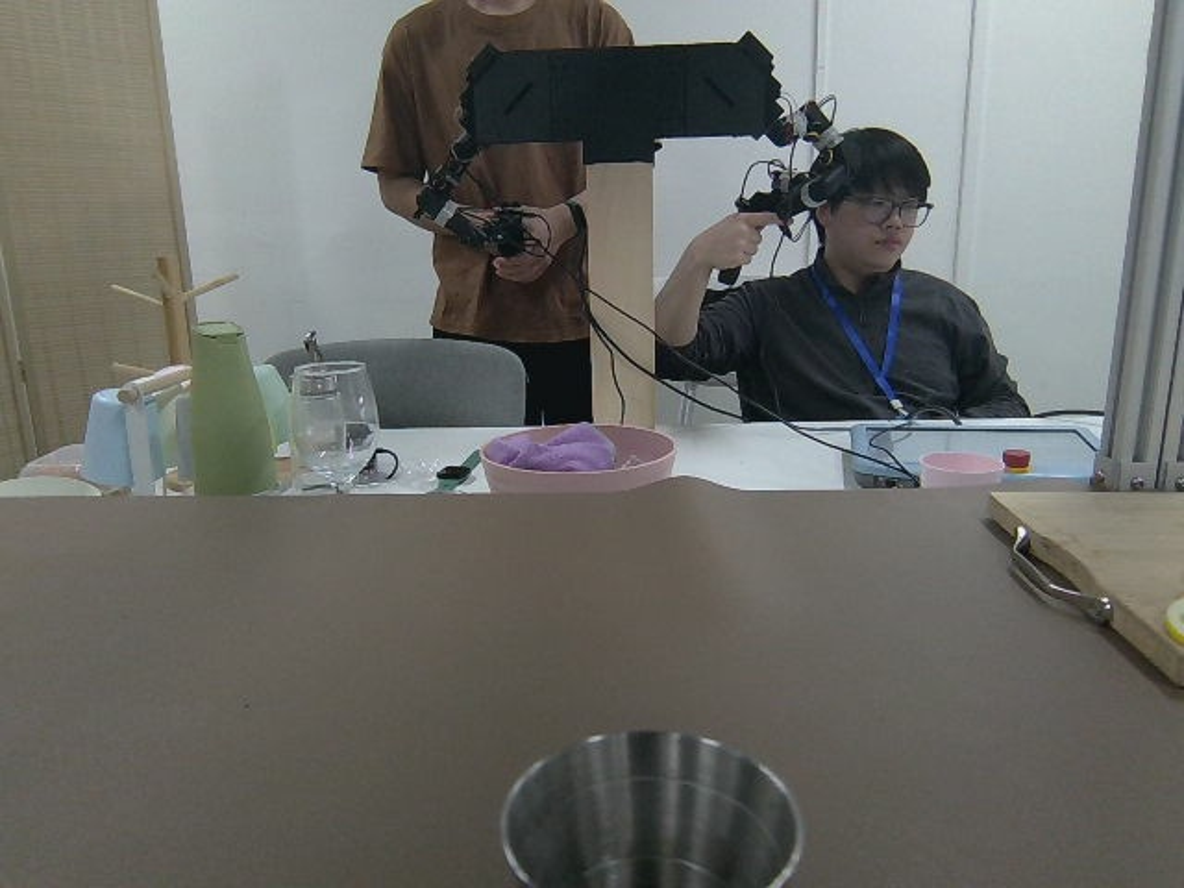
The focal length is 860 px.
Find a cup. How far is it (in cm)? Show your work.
Position in the image: (729, 803)
Edge pixels: (504, 809), (796, 809)
Size in the image = 796 - 504 = 292 px
Physical size: about 10.1 cm
Depth = focal length * physical size / size in the image = 860 * 10.1 / 292 = 29.7 cm
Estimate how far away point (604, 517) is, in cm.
62.6
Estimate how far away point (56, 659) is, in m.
0.440
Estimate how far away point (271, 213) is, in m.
2.463
